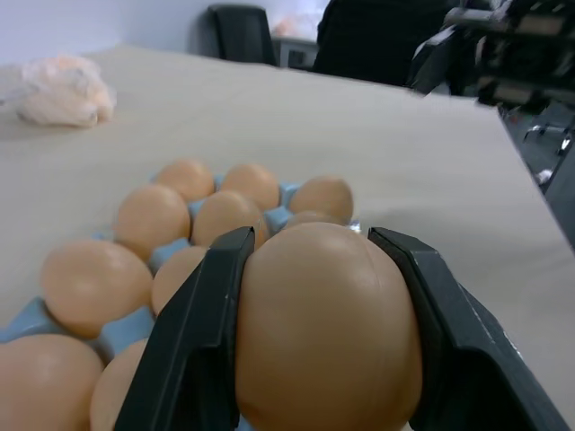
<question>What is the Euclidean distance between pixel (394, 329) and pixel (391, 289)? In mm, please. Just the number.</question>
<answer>8</answer>
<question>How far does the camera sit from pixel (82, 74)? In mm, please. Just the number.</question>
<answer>385</answer>
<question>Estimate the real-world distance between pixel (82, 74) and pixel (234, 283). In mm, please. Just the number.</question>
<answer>419</answer>
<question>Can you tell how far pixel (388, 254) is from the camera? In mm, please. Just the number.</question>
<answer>84</answer>
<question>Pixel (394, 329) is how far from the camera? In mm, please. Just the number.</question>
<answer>64</answer>
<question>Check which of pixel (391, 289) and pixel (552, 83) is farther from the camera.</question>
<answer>pixel (552, 83)</answer>
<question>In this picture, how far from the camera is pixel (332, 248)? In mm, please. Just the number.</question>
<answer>73</answer>
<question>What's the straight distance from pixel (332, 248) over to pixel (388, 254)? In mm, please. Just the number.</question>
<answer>19</answer>
